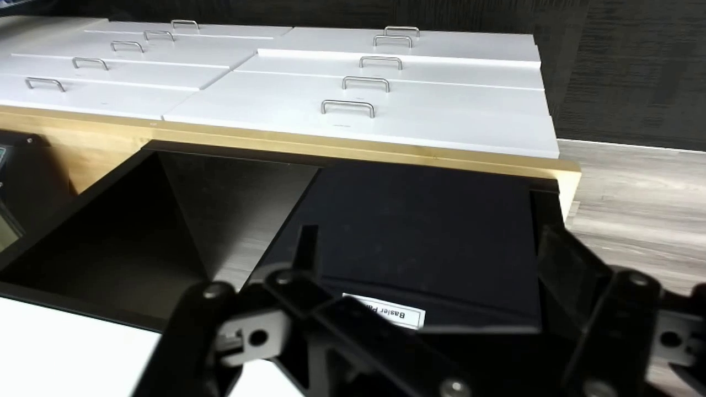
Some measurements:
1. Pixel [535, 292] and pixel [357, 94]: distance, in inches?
~24.7 in
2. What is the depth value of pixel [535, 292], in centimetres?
The depth is 44.3 cm.
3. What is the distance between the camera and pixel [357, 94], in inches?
Pixel [357, 94] sits about 36.6 in away.
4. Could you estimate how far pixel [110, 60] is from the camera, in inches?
That's 47.8 in.
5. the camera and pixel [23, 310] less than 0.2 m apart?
No
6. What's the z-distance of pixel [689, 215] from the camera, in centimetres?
Roughly 166.3 cm from the viewpoint.
